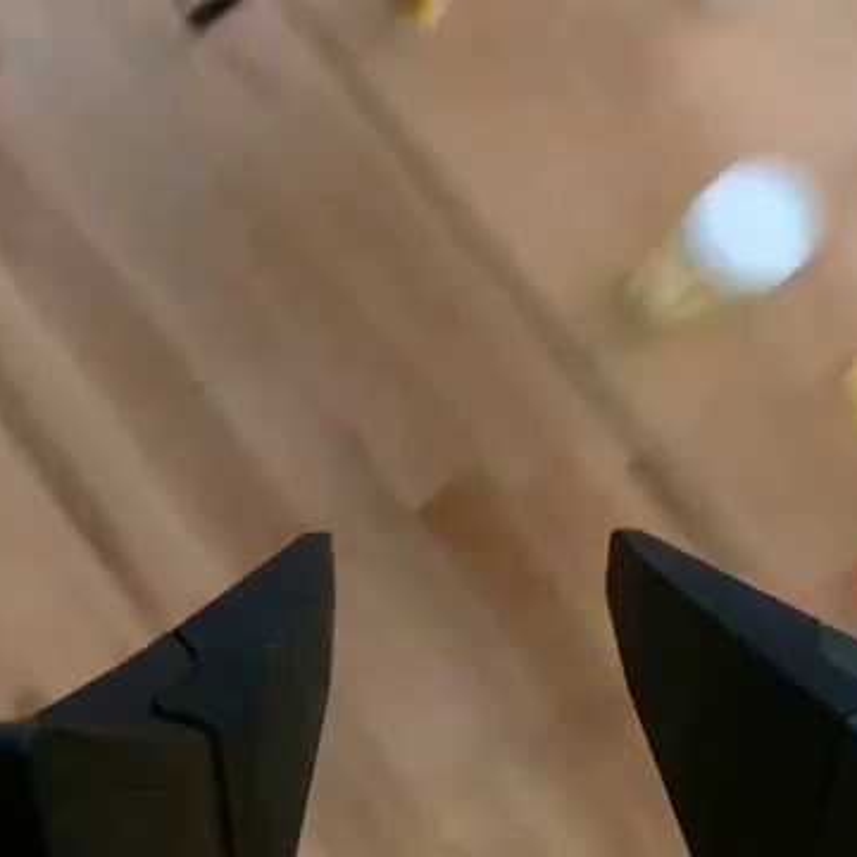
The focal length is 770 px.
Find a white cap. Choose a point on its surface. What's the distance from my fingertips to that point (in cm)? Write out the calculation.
Where the fingertips would meet: pixel (484, 561), depth: about 10.9 cm
White cap: pixel (753, 217), depth: about 16.5 cm
Forward = object depth - fingertip depth = 16.5 - 10.9 = 5.6 cm
Right of the fingertips: about 6.3 cm
Down from the fingertips: about -6.4 cm
Total distance = sqrt(forward^2 + right^2 + down^2) = sqrt(5.6^2 + 6.3^2 + (-6.4)^2) = 10.6 cm
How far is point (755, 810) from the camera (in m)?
0.070
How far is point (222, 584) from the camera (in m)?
0.360
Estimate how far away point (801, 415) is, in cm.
22.5
